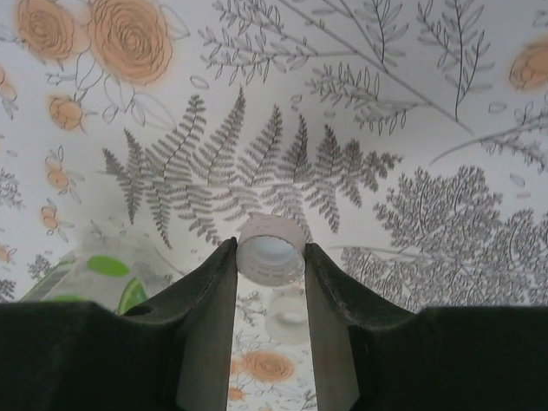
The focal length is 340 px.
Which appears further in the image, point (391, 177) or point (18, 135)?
point (18, 135)

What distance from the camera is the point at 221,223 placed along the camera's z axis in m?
0.200

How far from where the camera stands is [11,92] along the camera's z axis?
17.7 cm

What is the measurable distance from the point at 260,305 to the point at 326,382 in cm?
14.5

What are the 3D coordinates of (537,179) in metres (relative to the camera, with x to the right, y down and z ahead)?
(0.125, -0.012, 0.159)

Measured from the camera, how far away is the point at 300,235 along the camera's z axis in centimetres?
14.1

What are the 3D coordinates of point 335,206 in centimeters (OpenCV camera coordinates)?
(3.3, 0.1, 18.3)

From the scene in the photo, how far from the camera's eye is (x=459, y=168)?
0.532 feet

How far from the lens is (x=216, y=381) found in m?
0.096

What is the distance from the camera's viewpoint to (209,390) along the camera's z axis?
86mm

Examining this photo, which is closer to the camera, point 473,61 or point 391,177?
point 473,61

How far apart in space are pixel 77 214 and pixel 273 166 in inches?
5.19

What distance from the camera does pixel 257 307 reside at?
0.763ft

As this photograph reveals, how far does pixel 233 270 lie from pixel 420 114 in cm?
10.7

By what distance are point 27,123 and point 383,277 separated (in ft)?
0.722

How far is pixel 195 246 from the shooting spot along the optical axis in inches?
8.38
